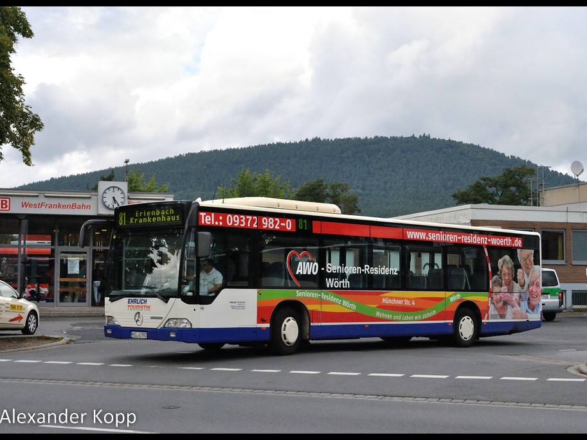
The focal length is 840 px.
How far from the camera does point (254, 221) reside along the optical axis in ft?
55.4

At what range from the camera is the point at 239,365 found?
50.9ft

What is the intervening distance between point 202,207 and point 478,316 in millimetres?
8898

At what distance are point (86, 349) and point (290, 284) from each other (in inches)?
213

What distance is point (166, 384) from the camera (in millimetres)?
12693

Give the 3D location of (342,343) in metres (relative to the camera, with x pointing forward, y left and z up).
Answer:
(22.02, -1.27, -3.24)

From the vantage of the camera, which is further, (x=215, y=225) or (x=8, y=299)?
(x=8, y=299)

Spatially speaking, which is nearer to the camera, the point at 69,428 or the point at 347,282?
the point at 69,428

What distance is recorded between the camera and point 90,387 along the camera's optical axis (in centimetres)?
1218

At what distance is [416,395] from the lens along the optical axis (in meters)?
11.7

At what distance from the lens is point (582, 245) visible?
149 feet

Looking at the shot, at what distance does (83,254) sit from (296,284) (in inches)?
989

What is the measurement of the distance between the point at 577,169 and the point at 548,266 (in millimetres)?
14446

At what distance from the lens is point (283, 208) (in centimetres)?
1797

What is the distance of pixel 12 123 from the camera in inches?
843

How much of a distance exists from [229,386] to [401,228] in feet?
28.2

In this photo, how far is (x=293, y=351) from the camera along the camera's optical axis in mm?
17391

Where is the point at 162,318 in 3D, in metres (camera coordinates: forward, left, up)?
(15.59, 2.41, -1.83)

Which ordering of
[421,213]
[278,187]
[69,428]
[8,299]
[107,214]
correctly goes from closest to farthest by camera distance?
[69,428] < [8,299] < [107,214] < [421,213] < [278,187]

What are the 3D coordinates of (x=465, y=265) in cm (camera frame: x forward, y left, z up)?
(2129, -434, -115)

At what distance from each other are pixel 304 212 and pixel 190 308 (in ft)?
12.6

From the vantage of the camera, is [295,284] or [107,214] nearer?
[295,284]

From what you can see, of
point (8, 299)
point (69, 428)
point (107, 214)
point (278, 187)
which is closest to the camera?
point (69, 428)
